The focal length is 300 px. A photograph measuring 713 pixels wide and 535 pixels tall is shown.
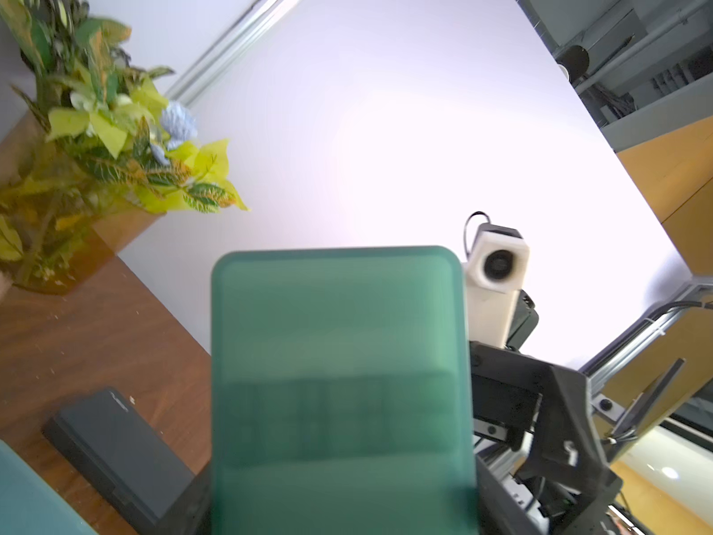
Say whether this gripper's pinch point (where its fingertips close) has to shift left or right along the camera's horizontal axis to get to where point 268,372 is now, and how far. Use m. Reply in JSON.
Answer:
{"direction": "left", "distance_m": 0.021}

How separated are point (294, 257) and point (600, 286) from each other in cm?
83.7

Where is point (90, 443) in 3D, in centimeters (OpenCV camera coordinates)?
(-26.1, 16.1, 28.2)

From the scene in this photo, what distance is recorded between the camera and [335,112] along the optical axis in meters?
0.62

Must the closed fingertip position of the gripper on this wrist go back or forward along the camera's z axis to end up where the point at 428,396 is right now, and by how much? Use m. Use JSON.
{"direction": "back", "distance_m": 0.018}

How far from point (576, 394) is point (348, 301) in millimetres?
167

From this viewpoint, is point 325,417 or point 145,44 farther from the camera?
point 145,44

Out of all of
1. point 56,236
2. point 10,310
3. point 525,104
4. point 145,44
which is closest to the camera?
point 10,310

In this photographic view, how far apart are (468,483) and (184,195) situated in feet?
1.46

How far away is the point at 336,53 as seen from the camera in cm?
60.6

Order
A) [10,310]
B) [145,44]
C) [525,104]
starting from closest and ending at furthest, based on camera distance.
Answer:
1. [10,310]
2. [145,44]
3. [525,104]

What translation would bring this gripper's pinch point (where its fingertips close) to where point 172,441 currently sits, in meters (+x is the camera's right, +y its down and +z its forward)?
(-0.237, 0.155, 0.282)

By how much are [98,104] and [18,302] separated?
0.24m

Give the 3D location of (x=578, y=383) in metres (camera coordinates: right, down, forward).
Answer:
(0.130, 0.064, 0.174)

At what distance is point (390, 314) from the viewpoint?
76mm

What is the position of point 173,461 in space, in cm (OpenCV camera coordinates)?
(-21.2, 21.0, 33.3)

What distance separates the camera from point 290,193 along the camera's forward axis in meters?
0.63

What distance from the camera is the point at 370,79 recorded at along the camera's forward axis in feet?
2.02

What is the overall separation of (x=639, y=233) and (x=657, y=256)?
0.07m

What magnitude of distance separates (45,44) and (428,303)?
466mm

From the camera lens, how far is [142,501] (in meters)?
0.28

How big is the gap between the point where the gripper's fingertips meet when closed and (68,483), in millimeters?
337

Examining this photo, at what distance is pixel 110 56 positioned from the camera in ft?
1.15

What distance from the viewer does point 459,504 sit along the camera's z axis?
2.81 inches

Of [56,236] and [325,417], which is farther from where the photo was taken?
[56,236]

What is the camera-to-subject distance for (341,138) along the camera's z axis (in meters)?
0.62
